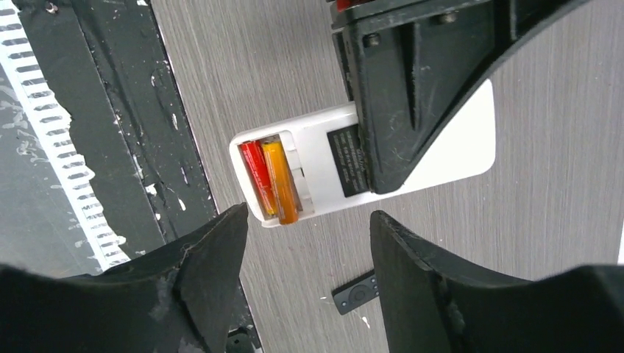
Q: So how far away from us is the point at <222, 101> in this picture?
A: From the lens, the point at <222, 101> is about 33.0 cm away.
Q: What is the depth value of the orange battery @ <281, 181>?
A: The range from the camera to the orange battery @ <281, 181> is 16.1 cm.
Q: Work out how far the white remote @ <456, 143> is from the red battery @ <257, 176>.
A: A straight line from the white remote @ <456, 143> to the red battery @ <257, 176> would be 10.2 cm long.
